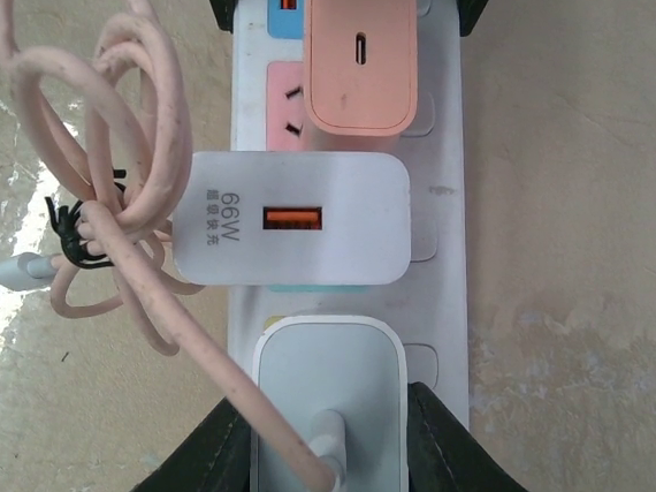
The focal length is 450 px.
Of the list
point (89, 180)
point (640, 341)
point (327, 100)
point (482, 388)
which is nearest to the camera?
point (89, 180)

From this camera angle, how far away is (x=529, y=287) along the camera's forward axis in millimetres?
219

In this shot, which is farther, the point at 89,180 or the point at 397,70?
the point at 397,70

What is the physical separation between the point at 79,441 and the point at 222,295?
7.6cm

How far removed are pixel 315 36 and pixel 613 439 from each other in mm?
227

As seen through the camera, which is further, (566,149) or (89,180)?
(566,149)

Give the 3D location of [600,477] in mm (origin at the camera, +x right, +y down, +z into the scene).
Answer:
(128, 109, 208)

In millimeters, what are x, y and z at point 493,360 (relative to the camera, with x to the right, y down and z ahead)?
(77, 53, 208)

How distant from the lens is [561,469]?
0.205 m

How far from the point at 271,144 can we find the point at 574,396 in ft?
0.606

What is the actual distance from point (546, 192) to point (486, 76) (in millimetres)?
68

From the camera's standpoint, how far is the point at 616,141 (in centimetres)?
24.6

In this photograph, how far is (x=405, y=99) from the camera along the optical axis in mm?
108

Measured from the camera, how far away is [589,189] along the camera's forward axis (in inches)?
9.31

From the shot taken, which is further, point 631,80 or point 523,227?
point 631,80

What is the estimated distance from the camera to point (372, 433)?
0.084m

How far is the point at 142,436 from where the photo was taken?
0.565ft

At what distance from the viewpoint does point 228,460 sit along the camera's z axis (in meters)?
0.070

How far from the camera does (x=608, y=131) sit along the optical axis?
0.807 feet

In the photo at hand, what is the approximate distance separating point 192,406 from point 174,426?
1.0 centimetres

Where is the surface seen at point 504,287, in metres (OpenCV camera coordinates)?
(0.085, 0.020, 0.216)

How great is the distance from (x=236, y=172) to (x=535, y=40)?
0.224 m

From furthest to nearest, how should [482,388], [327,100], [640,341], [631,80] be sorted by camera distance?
[631,80]
[640,341]
[482,388]
[327,100]
